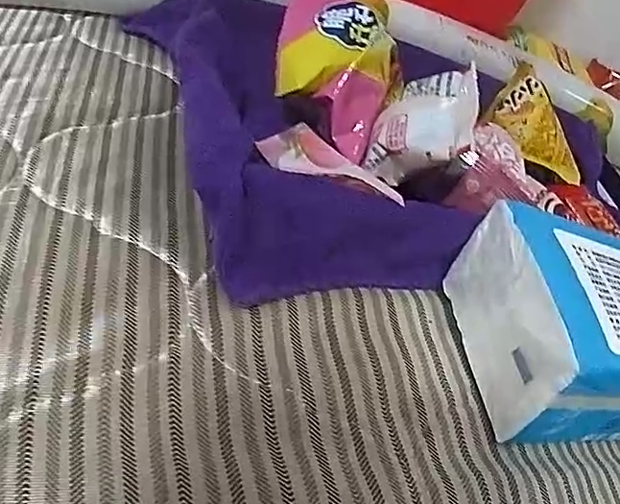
please estimate depth for the spot at pixel (556, 352)
Use mm. Return JSON.
=> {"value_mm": 199}
distance the spot at pixel (541, 369) and the spot at pixel (247, 72)
Use mm. Return JSON.
=> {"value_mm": 235}
What is the depth value of the spot at pixel (167, 221)? Use mm. Return JSON.
=> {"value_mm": 241}
Work out how much farther the spot at pixel (576, 38) lies from the camera than the spot at pixel (330, 160) does. Use mm. Return JSON.
=> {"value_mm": 375}
What's the distance to the spot at pixel (247, 72) from the camera position? Use mm. Return JSON.
=> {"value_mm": 339}
what depth is the spot at pixel (541, 369) at
Use mm. Return JSON.
=> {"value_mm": 204}
Depth reading at the spot at pixel (339, 16)? Use mm. Return JSON.
=> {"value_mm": 299}
